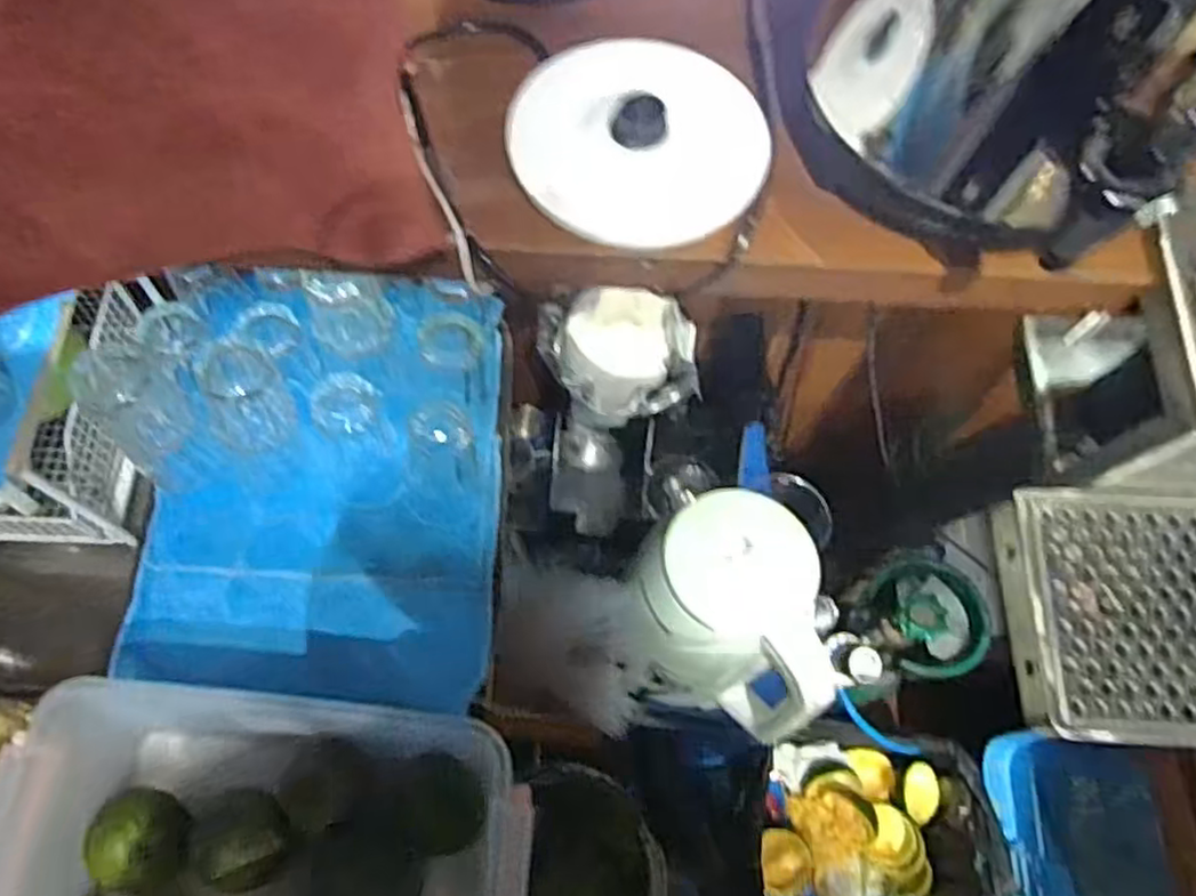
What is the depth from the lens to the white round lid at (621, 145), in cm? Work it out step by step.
Edges: (503, 142), (772, 142)
Physical size across the line of sight ≈ 17.0 cm
Size in the image = 772 - 503 = 269 px
Focal length ≈ 760 px
Distance = focal length * physical size / size in the image = 760 * 17.0 / 269 = 48.0 cm
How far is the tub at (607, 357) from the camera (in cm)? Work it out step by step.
Edges: (537, 345), (695, 345)
Physical size across the line of sight ≈ 16.6 cm
Size in the image = 695 - 537 = 158 px
Distance = focal length * physical size / size in the image = 760 * 16.6 / 158 = 79.8 cm
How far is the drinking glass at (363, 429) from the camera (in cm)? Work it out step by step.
Edges: (336, 372), (383, 502)
Physical size across the line of sight ≈ 13.2 cm
Size in the image = sqrt((383 - 336)^2 + (502 - 372)^2) = 138 px
Distance = focal length * physical size / size in the image = 760 * 13.2 / 138 = 72.7 cm
